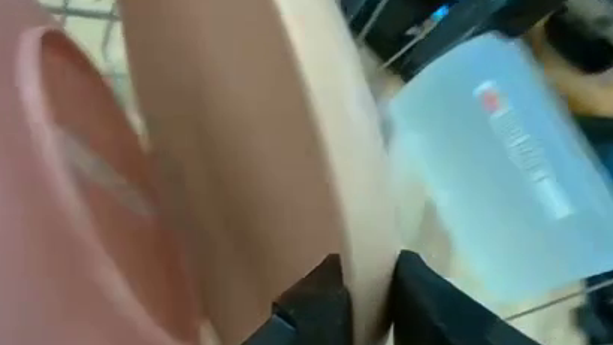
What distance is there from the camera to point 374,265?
0.294 feet

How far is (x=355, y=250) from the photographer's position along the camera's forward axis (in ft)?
0.29

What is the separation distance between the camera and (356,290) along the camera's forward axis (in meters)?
0.09

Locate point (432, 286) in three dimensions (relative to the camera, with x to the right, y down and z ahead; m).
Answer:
(0.022, 0.020, 0.084)

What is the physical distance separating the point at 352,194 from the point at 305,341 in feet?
0.10

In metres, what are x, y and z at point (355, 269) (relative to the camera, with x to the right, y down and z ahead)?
(0.009, 0.018, 0.087)

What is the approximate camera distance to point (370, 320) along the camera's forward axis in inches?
3.54

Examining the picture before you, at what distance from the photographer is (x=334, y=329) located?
0.07 meters

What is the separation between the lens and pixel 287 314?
7.3 cm

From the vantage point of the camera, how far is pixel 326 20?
9.1cm

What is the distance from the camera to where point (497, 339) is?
6.5 cm

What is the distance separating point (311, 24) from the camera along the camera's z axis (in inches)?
3.52

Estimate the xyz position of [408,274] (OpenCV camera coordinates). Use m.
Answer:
(0.019, 0.019, 0.090)
